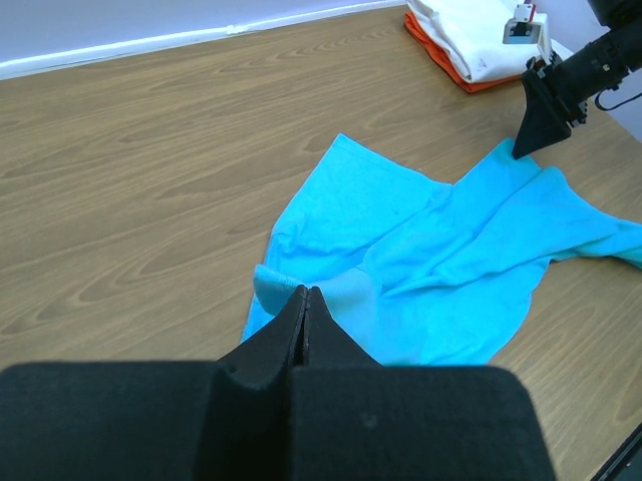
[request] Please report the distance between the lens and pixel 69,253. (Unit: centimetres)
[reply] 38.1 cm.
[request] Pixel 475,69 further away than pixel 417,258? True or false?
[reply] True.
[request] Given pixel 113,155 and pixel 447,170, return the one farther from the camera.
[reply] Pixel 447,170.
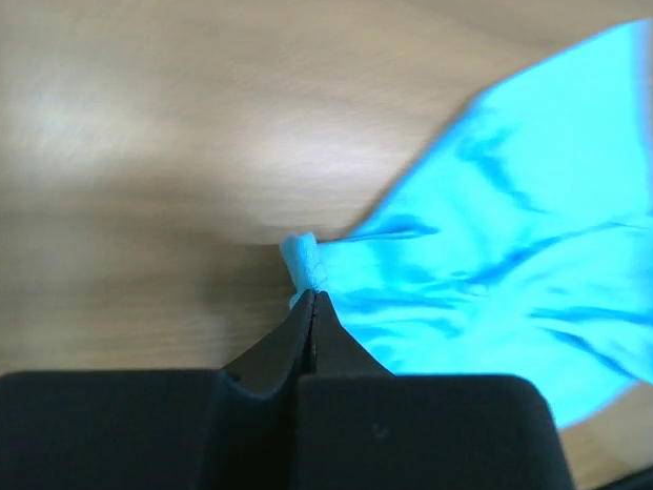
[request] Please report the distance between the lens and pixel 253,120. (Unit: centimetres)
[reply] 20.1 cm.
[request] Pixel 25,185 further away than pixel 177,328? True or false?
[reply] False.
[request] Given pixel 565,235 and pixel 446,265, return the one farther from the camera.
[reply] Pixel 565,235.
